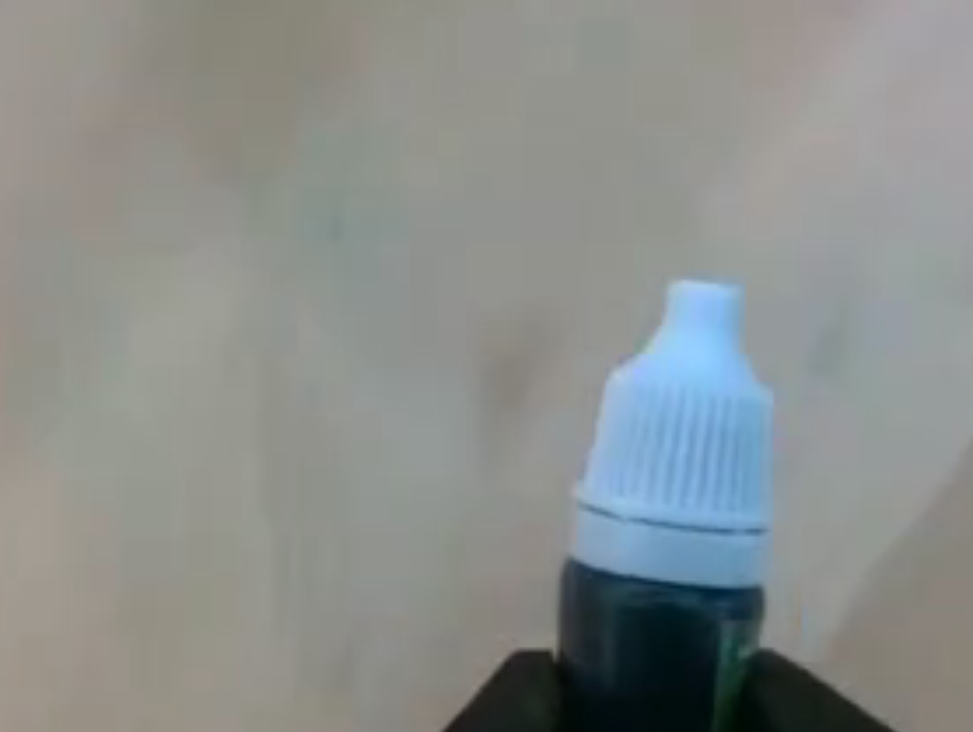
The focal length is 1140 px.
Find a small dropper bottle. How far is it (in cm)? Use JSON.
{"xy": [673, 495], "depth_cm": 9.4}
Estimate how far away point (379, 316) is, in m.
0.147
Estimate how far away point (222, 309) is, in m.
0.146
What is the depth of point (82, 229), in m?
0.147
